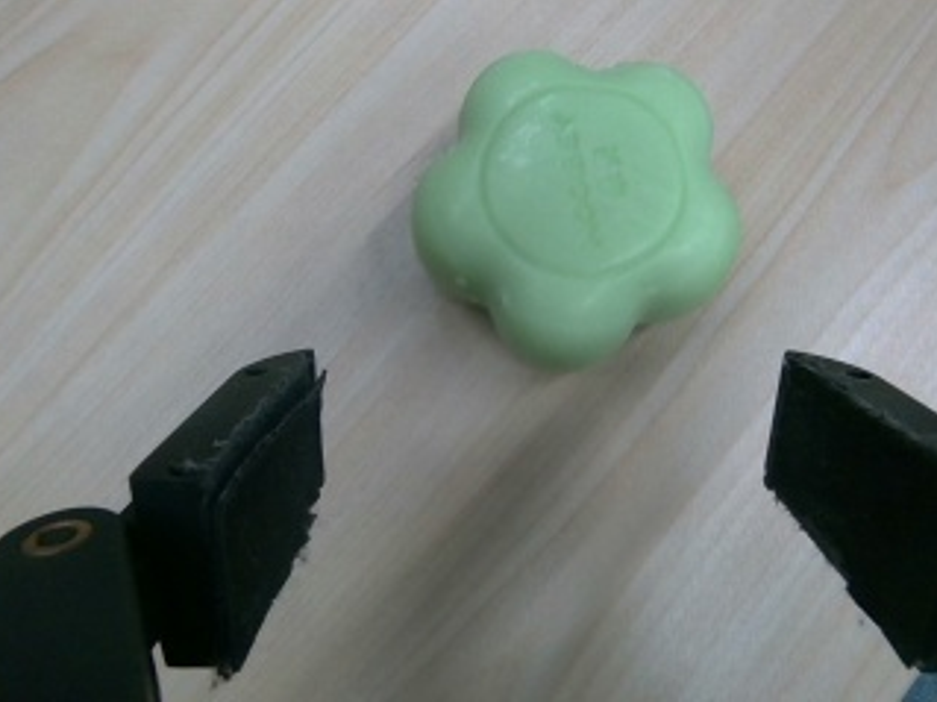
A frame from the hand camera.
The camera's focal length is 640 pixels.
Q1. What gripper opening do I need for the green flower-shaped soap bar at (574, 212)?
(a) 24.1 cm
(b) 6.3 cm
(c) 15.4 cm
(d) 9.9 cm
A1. (b)

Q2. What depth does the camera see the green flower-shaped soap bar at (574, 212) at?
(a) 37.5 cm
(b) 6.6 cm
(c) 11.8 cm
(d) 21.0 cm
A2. (c)

